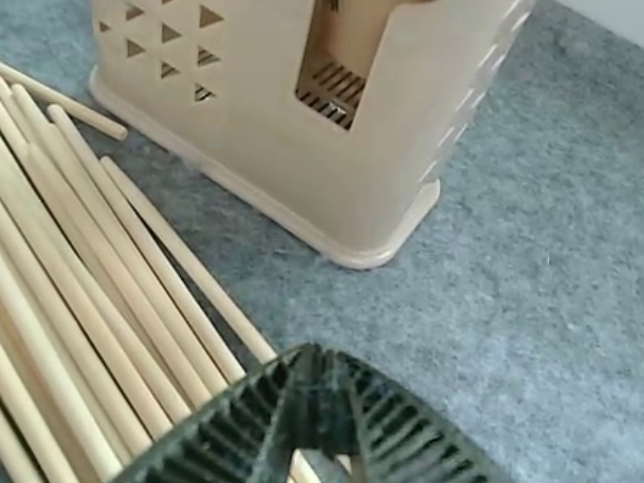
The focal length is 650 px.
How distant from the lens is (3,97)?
24.7 centimetres

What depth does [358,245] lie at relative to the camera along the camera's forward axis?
237 millimetres

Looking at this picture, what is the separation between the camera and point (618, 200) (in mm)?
303

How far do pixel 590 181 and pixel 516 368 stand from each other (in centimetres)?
12.3

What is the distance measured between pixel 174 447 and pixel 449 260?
0.18 metres

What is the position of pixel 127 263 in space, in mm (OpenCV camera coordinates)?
(-62, 7, 213)

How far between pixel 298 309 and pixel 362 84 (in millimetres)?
81

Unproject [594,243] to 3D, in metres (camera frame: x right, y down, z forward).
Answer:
(0.121, 0.001, 0.281)

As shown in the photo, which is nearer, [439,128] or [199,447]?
[199,447]

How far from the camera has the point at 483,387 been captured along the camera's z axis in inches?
8.75

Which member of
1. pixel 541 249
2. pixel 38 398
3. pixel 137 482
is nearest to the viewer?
pixel 137 482

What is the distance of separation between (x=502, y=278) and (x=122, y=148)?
0.16 meters

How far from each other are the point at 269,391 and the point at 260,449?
0.02m

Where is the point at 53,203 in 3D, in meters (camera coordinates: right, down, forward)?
(-0.089, -0.013, 0.223)

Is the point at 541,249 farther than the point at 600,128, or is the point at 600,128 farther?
the point at 600,128

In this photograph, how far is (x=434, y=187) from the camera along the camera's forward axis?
271 millimetres

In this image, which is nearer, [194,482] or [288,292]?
[194,482]

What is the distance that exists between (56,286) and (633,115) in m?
0.31

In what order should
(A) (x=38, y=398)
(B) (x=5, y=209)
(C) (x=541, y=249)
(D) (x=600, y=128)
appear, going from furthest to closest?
(D) (x=600, y=128) → (C) (x=541, y=249) → (B) (x=5, y=209) → (A) (x=38, y=398)

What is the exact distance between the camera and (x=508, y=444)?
21.0cm

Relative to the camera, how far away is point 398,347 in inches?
8.86

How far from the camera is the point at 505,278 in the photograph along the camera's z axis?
0.26 metres

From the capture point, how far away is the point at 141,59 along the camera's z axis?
23.7cm
